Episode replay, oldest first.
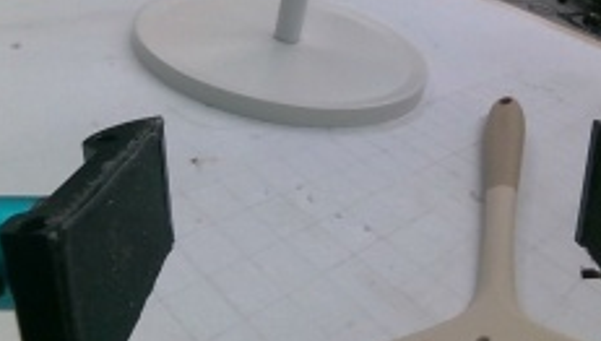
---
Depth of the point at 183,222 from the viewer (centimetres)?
23.7 centimeters
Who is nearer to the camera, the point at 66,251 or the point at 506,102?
The point at 66,251
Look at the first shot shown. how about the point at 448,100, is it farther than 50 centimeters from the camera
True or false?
False
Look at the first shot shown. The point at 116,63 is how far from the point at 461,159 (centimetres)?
21.6 centimeters
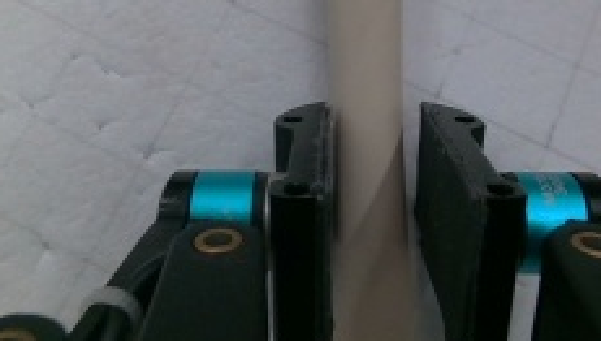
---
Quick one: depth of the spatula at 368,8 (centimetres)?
9.7 centimeters
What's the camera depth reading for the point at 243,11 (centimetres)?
11.6 centimeters
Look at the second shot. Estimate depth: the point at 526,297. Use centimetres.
9.5 centimeters
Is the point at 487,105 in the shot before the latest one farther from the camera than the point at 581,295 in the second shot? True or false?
True
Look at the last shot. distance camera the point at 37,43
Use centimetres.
11.4 centimeters
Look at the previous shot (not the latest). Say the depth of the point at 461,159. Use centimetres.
32.6 centimeters
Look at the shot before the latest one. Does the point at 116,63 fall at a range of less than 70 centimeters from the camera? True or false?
True
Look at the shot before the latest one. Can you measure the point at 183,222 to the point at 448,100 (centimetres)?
23.0 centimeters
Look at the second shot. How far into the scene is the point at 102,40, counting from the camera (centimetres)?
11.5 centimeters
